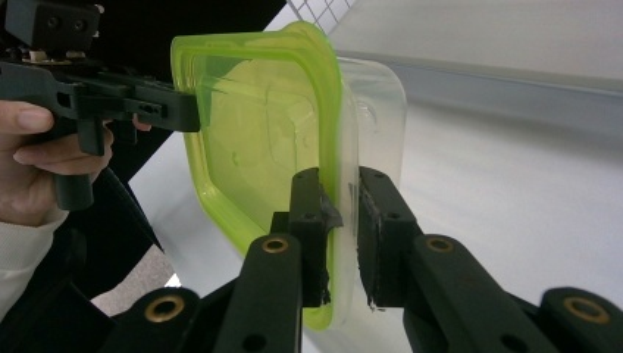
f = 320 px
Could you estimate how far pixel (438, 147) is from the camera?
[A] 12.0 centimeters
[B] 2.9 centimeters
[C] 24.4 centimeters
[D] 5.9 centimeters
[C]
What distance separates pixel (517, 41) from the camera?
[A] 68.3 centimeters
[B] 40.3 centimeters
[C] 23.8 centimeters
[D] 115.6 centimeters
[C]
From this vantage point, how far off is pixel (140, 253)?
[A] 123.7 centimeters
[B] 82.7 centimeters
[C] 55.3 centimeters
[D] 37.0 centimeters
[A]
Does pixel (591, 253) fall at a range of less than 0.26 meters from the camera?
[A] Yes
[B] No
[A]
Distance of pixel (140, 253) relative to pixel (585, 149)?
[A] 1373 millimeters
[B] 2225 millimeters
[A]
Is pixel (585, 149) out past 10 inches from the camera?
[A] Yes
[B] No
[B]
